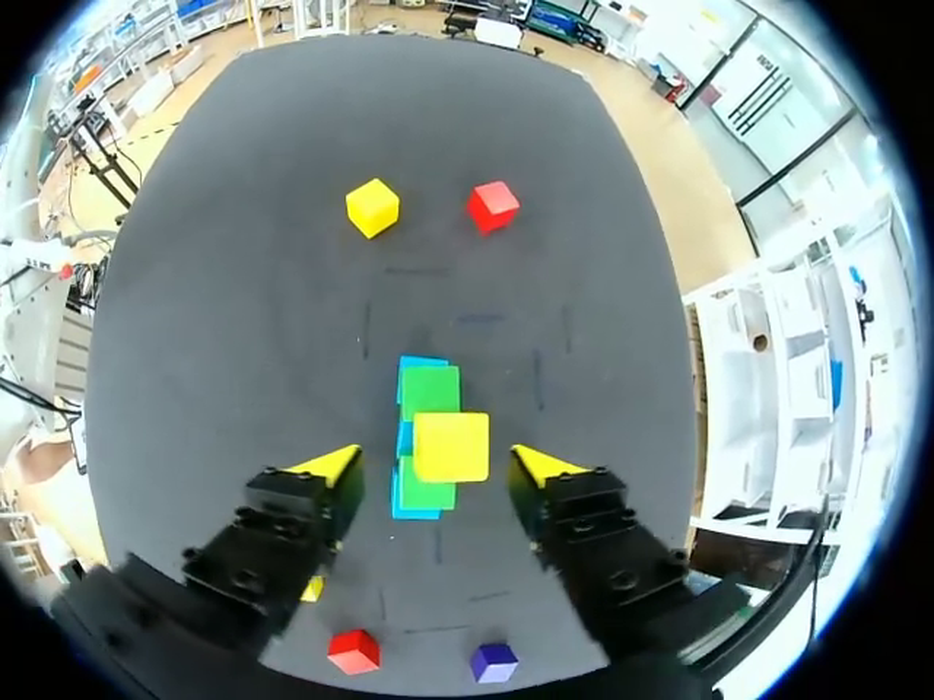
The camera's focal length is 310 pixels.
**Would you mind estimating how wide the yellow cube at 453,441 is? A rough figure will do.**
32 mm

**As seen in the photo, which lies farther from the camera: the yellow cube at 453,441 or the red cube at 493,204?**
the red cube

